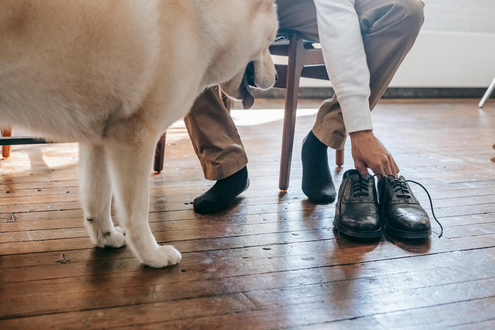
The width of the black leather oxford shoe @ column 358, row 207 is 0.3 ft.
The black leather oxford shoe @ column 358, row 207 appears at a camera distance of 4.5 ft.
